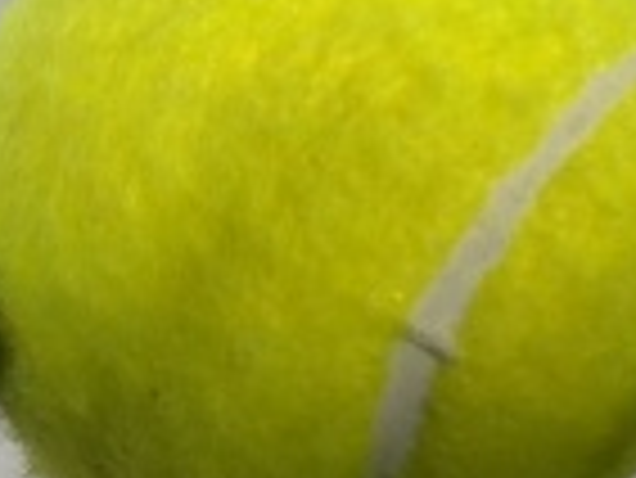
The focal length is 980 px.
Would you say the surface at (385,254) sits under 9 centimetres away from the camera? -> yep
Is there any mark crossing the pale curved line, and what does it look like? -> Yes, a short, thin dark line cuts across it.
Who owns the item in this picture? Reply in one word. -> Unknown
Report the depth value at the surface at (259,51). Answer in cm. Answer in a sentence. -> It's about 7.2 centimetres away.
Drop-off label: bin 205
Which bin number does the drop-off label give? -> Bin 205
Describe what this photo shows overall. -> The photo is a blurry close-up of a fuzzy yellow-green tennis ball that fills nearly the whole view. A pale seam curves along its right side. Very little of the background can be seen.
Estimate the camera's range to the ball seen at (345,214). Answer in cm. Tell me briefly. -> Estimated at 7.0 centimetres.
